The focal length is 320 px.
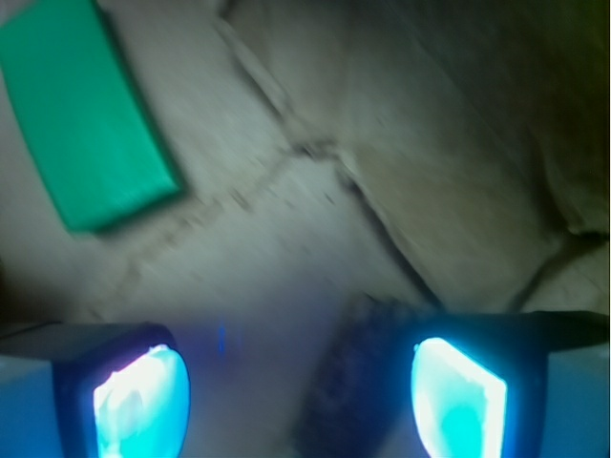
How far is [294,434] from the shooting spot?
3.77 inches

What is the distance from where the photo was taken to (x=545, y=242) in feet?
0.345

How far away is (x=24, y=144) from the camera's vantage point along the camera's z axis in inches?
3.41

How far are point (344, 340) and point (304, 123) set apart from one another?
0.232 ft

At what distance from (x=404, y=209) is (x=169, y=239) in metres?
0.075

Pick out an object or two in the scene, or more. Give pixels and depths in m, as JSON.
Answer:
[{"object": "wood chip", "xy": [359, 382], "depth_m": 0.100}]

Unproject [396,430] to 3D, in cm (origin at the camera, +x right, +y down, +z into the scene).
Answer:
(3.5, 6.6, 10.1)

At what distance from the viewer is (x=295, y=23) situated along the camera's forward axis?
0.098 metres

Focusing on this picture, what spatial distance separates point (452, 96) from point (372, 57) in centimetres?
3.2

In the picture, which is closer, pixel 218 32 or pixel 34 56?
pixel 34 56

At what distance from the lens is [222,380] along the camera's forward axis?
3.68 inches

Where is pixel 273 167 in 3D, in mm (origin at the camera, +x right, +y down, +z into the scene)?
(-5, -21, 100)

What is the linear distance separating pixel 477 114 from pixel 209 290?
0.110 meters

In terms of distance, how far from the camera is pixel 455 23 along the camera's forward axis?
0.101 metres

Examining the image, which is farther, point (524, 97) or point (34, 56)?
point (524, 97)

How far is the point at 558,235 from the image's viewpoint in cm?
10.4

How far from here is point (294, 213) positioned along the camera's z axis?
10.1 centimetres
